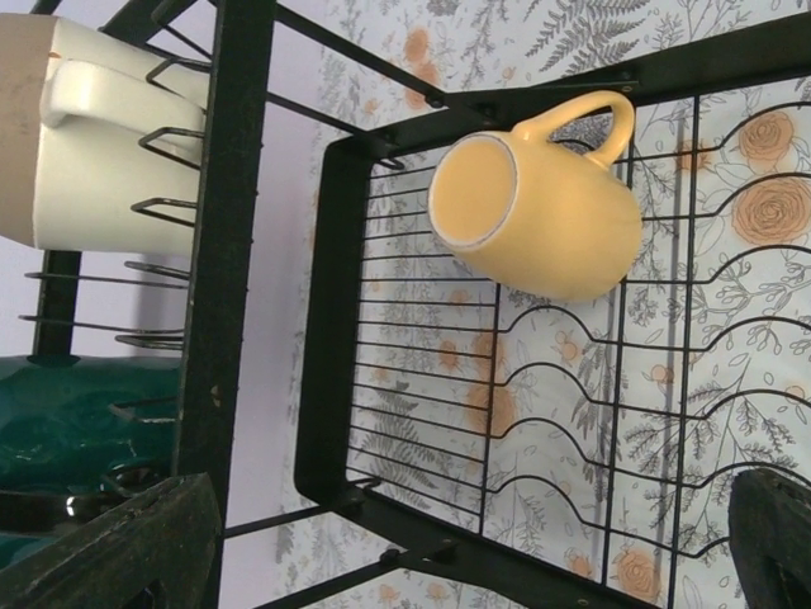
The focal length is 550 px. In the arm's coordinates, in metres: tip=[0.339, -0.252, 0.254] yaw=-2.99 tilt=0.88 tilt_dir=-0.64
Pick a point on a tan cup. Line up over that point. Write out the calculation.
Tan cup: at (532, 208)
Going straight down, the gripper lands at: (786, 418)
Error right in the image ≈ -0.067 m
Error up in the image ≈ 0.096 m
Image right, in the arm's axes = (cos(yaw), sin(yaw)) = (cos(-2.99), sin(-2.99)) = (-0.989, -0.151)
Image up, in the arm's axes = (-sin(yaw), cos(yaw)) = (0.151, -0.989)
Move = error right × image right + error up × image up = -0.067 × (-0.989, -0.151) + 0.096 × (0.151, -0.989) = (0.081, -0.085) m
Target = tip + move = (0.339, -0.252) + (0.081, -0.085) = (0.420, -0.337) m
Length of the move = √(0.081² + (-0.085)²) = 0.117 m
Lined up before the move (within 0.02 m)? 0.117 ≥ 0.02, so no
